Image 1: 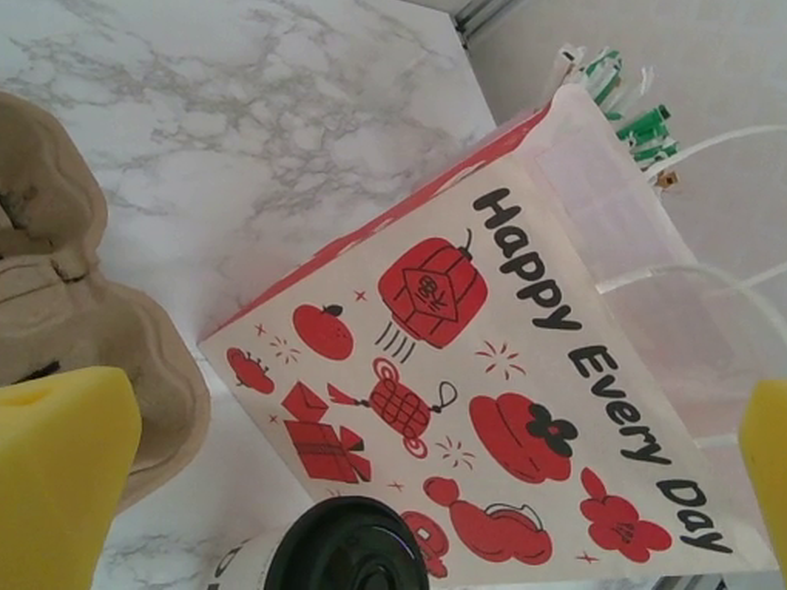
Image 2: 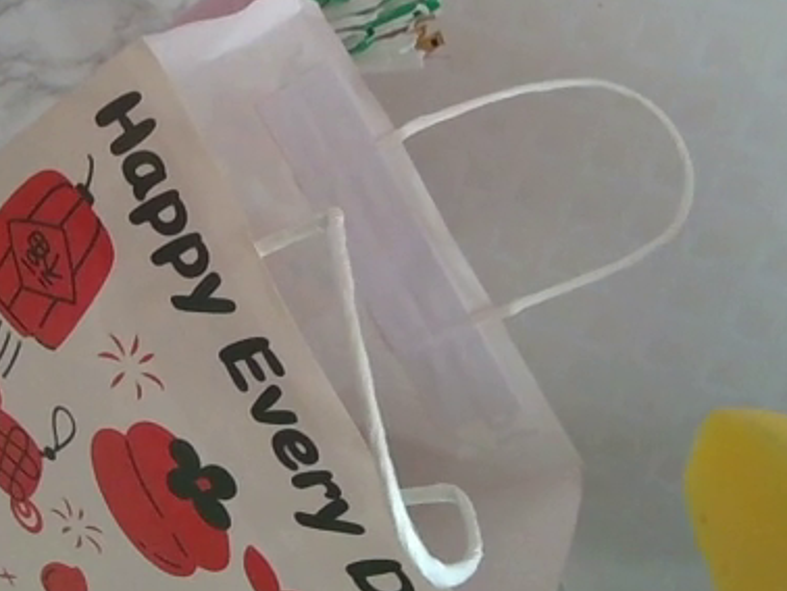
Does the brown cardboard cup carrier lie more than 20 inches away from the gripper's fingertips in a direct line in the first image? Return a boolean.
false
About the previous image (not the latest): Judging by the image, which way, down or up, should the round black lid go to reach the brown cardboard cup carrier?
up
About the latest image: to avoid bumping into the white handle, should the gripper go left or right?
left
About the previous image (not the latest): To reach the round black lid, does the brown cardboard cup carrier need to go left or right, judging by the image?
right
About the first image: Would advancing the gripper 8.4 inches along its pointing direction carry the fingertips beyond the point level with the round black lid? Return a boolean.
true
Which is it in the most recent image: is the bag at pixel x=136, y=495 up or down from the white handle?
down
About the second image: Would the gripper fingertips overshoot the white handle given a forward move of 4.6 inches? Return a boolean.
false
